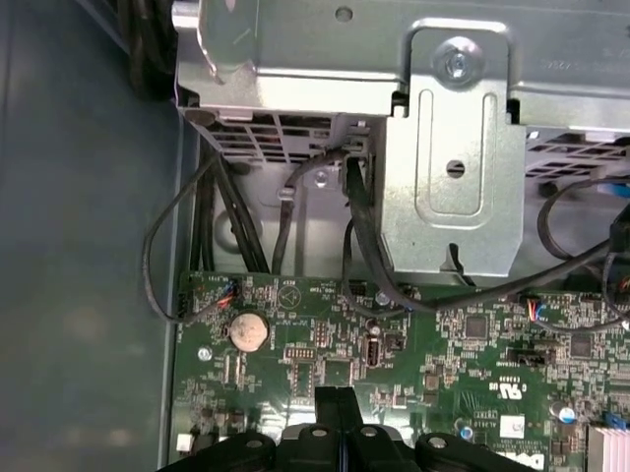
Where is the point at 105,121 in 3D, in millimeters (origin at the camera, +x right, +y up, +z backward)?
(-71, 41, -133)

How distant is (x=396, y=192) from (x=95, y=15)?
0.369ft

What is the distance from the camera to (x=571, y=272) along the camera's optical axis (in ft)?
0.733

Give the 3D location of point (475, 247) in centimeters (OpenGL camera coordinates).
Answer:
(5.5, -0.2, -13.1)

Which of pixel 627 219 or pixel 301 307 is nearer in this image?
pixel 627 219

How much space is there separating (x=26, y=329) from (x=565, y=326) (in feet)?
0.791

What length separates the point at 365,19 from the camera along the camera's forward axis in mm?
133

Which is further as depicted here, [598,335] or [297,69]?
[598,335]

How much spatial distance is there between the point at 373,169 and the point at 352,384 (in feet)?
0.399

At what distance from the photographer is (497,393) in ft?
0.690

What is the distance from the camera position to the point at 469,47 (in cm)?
13.3

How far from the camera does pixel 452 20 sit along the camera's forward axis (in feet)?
0.436

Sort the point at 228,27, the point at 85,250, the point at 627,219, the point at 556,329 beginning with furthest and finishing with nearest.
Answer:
1. the point at 556,329
2. the point at 627,219
3. the point at 85,250
4. the point at 228,27

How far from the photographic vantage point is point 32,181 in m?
0.099

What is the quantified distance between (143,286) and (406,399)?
14.6 cm

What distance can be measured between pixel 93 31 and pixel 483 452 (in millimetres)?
166

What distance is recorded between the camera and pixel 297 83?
0.440 feet

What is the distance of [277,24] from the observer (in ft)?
0.433

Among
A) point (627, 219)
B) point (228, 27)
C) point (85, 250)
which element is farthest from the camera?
point (627, 219)

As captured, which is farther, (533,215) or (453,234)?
(533,215)

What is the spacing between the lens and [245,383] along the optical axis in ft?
0.690

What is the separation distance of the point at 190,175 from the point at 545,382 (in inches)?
8.81

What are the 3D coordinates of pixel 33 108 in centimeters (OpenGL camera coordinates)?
(-7.1, 3.4, -9.9)
